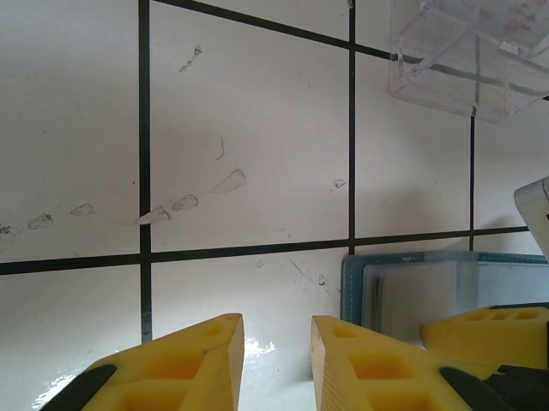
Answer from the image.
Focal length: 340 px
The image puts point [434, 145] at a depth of 20.1 centimeters.
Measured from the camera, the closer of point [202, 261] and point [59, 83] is point [59, 83].
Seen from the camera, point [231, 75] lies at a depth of 14.2 centimeters.
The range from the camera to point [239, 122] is 14.5 centimeters.
